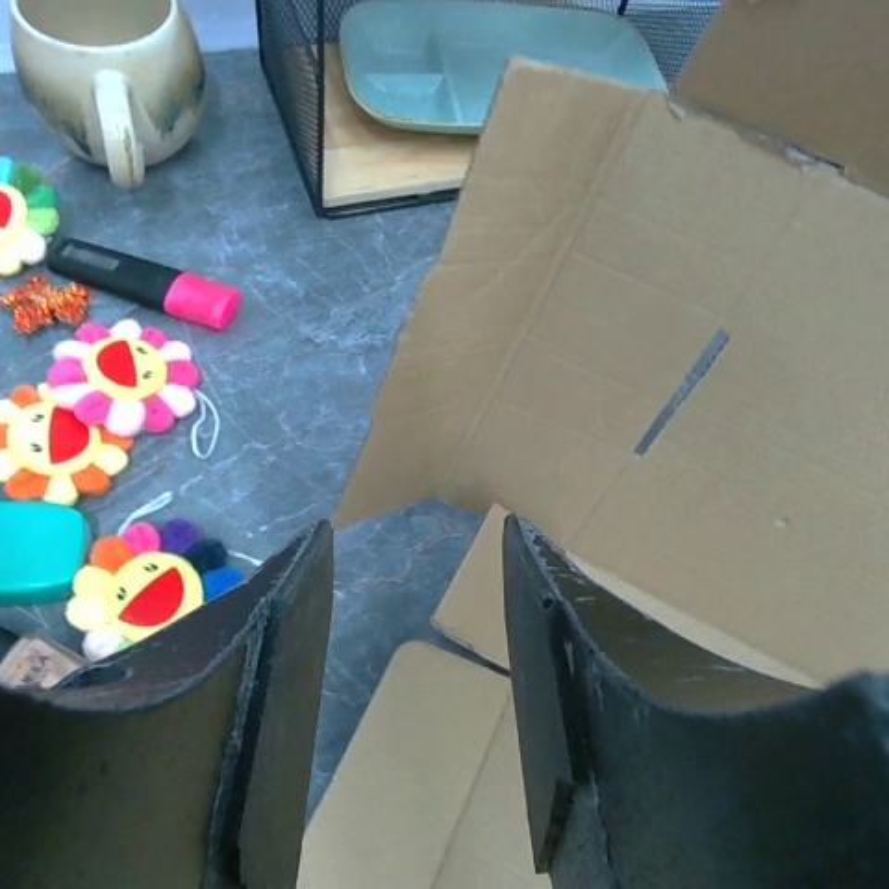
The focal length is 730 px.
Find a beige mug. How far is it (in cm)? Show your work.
Location: (112, 69)
Endpoints: (25, 93), (202, 93)
Size in the image = 202 − 25 = 177 px
Physical size ≈ 9.4 cm
Depth = focal length × physical size / size in the image = 730 × 9.4 / 177 = 38.8 cm
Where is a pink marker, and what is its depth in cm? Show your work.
Location: (189, 297)
Endpoints: (49, 253), (236, 312)
Size in the image = √((236 − 49)² + (312 − 253)²) = 196 px
Physical size ≈ 11.0 cm
Depth = focal length × physical size / size in the image = 730 × 11.0 / 196 = 41.0 cm
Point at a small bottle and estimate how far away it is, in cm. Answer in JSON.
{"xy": [17, 662], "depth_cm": 27.8}
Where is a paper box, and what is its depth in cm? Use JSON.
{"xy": [721, 365], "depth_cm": 25.8}
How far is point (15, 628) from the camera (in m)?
0.311
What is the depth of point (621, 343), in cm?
26.3
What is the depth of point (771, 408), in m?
0.260
